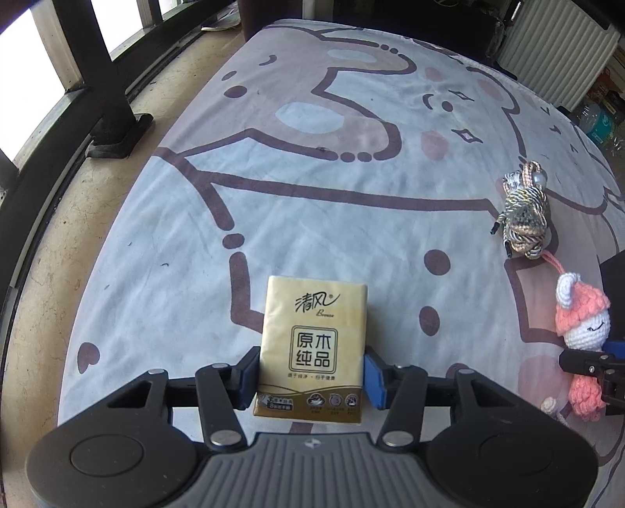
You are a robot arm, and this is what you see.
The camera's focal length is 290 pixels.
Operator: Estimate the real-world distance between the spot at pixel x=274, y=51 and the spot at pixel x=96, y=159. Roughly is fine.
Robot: 27 cm
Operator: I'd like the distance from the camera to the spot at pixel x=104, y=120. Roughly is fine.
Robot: 24 cm
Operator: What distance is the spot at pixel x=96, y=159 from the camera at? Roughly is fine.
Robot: 28 cm
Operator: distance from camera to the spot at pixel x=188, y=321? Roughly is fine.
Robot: 17 cm
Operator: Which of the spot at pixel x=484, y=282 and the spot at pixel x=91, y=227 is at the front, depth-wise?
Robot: the spot at pixel x=484, y=282
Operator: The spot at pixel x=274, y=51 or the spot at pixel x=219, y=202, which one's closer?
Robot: the spot at pixel x=219, y=202
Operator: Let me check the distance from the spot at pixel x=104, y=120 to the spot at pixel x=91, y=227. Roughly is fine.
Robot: 13 cm
